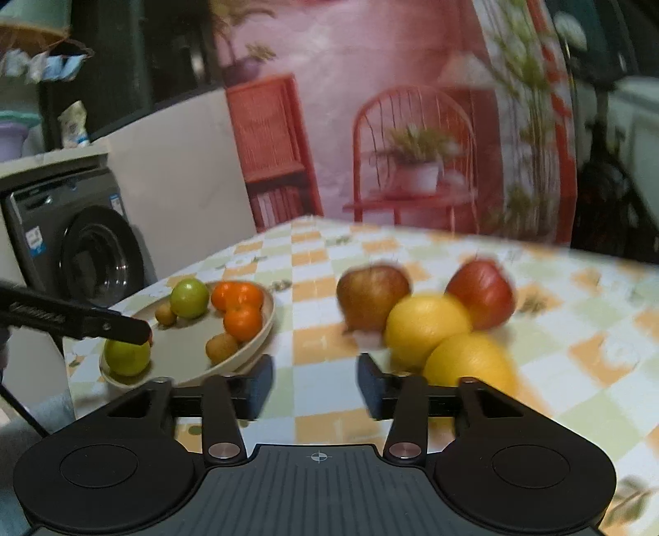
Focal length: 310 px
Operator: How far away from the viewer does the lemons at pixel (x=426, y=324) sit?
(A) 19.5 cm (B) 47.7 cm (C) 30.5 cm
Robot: (A) 19.5 cm
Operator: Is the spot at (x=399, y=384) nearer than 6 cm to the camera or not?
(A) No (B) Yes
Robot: (A) No
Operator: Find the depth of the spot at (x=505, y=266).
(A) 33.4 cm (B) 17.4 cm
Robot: (A) 33.4 cm
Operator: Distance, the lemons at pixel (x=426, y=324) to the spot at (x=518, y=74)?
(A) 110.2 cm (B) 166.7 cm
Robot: (A) 110.2 cm
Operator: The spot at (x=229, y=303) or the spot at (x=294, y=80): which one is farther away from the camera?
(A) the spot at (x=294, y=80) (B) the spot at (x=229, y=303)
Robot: (A) the spot at (x=294, y=80)
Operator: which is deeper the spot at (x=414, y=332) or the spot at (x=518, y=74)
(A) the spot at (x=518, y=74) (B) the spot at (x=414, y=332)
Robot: (A) the spot at (x=518, y=74)
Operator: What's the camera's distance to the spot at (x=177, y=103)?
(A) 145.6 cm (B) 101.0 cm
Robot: (B) 101.0 cm
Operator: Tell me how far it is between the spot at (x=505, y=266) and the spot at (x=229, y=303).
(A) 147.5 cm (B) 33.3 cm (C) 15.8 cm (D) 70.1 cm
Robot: (B) 33.3 cm
